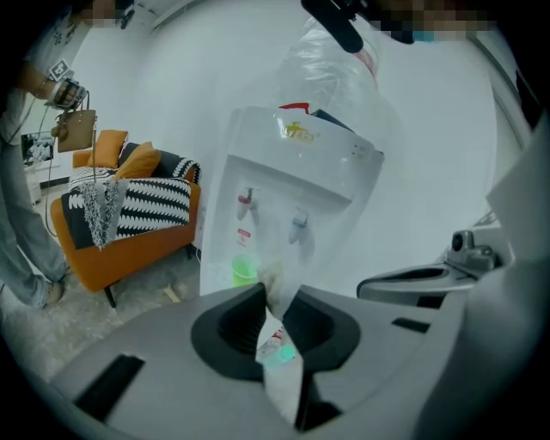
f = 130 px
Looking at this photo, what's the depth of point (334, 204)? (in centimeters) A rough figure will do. 22cm.
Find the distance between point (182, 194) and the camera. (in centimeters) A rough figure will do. 53cm.
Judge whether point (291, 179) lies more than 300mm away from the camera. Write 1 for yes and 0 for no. 0
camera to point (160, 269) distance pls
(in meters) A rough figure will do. 0.62m.
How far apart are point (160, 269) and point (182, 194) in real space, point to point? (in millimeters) 516mm.
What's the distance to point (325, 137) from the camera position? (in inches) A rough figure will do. 7in.
